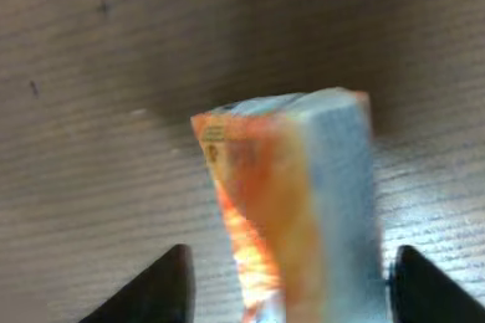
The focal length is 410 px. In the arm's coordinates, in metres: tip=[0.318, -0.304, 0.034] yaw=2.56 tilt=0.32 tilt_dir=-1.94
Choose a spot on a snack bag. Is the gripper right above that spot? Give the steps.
Snack bag: pixel (312, 309)
Spot straight below the gripper: (284, 268)
Error right in the picture ~ 0.007 m
Error up in the picture ~ -0.003 m
Picture right, in the arm's axes = (cos(yaw), sin(yaw)) = (cos(2.56), sin(2.56)) = (-0.836, 0.549)
Picture up, in the arm's axes = (-sin(yaw), cos(yaw)) = (-0.549, -0.836)
Move = error right * picture right + error up * picture up = 0.007 * (-0.836, 0.549) + (-0.003) * (-0.549, -0.836) = (-0.004, 0.006) m
Goal = tip + move = (0.318, -0.304) + (-0.004, 0.006) = (0.314, -0.298) m
Distance to move = sqrt((-0.004)**2 + 0.006**2) = 0.007 m
Lined up (within 0.02 m)? 0.007 < 0.02, so yes
